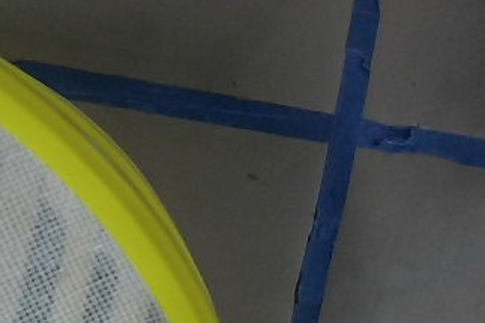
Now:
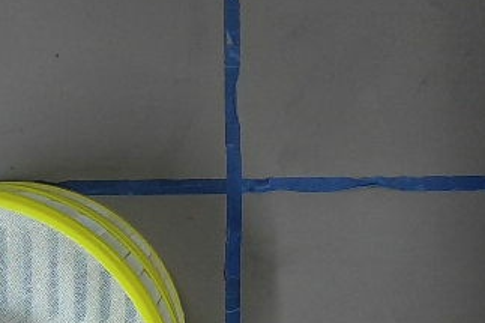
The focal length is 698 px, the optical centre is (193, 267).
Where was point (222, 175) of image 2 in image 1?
[329, 106]
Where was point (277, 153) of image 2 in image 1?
[435, 84]
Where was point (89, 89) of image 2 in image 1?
out of view
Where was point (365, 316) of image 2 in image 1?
out of view
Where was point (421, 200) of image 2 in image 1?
out of view
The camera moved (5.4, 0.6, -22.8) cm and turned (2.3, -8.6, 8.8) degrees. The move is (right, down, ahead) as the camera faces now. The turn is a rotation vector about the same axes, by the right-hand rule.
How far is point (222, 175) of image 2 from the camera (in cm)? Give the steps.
Match in image 1: (329, 106)
Lens distortion: small
Without the rotation = (329, 106) rotated by (-2.3, 8.6, -8.8) degrees = (414, 102)
Shift in x = 414 − 222 = 192 px
Pixels from centre = 414 − 193 = 221 px
Depth = (focal length × move right − pixels from centre × move ahead) / shift = (698 × 5.4 − 221 × (-22.8)) / 192 = (3769.2 − (-5038.8)) / 192 = 8808 / 192 = 45.9 cm
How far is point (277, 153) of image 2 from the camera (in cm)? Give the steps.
Match in image 1: (435, 84)
Lens distortion: small
Without the rotation = (435, 84) rotated by (-2.3, 8.6, -8.8) degrees = (524, 58)
Shift in x = 524 − 277 = 247 px
Pixels from centre = 524 − 193 = 331 px
Depth = (focal length × move right − pixels from centre × move ahead) / shift = (698 × 5.4 − 331 × (-22.8)) / 247 = (3769.2 − (-7546.8)) / 247 = 11316 / 247 = 45.8 cm
